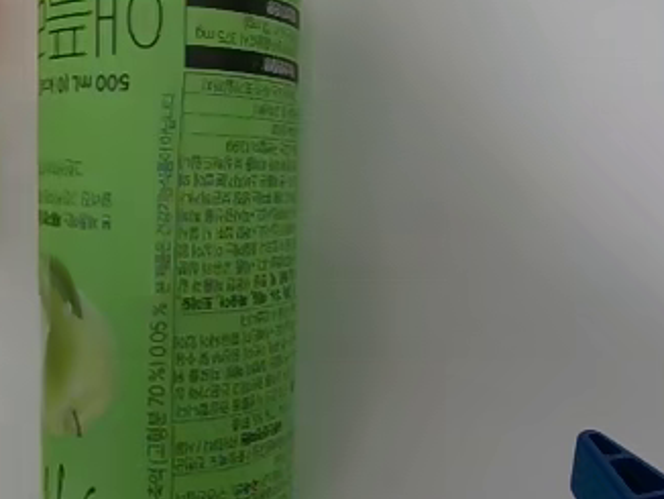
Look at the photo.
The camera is 21.3 centimetres above the table.
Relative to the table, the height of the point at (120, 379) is 6.3 centimetres.
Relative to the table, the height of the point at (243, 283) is 4.9 centimetres.
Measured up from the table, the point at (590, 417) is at 0.0 centimetres.
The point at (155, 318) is 6.2 centimetres above the table.
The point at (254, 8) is 4.7 centimetres above the table.
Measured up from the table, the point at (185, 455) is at 5.8 centimetres.
